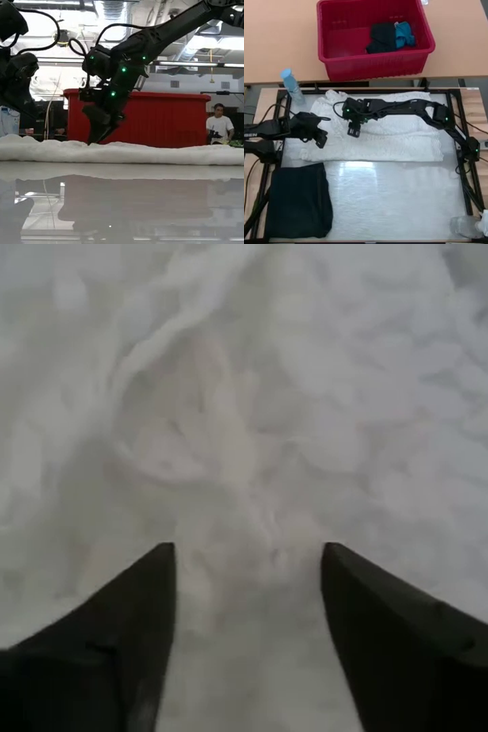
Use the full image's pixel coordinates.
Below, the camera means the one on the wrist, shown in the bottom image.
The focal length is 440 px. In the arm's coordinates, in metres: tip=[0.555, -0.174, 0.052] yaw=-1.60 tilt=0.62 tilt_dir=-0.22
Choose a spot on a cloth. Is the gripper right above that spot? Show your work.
Cloth: pixel (243, 448)
Spot straight below the gripper: (235, 569)
Gap right in the picture ≈ 0.003 m
Gap up in the picture ≈ 0.037 m
Picture right, in the arm's axes = (cos(yaw), sin(yaw)) = (cos(-1.60), sin(-1.60)) = (-0.029, -1.000)
Picture up, in the arm's axes = (-sin(yaw), cos(yaw)) = (1.000, -0.029)
Move = gap right × picture right + gap up × picture up = 0.003 × (-0.029, -1.000) + 0.037 × (1.000, -0.029) = (0.037, -0.004) m
New position = tip + move = (0.555, -0.174) + (0.037, -0.004) = (0.592, -0.178) m
Length of the move = √(0.037² + (-0.004)²) = 0.037 m
Lined up (within 0.02 m)? 0.037 ≥ 0.02, so no
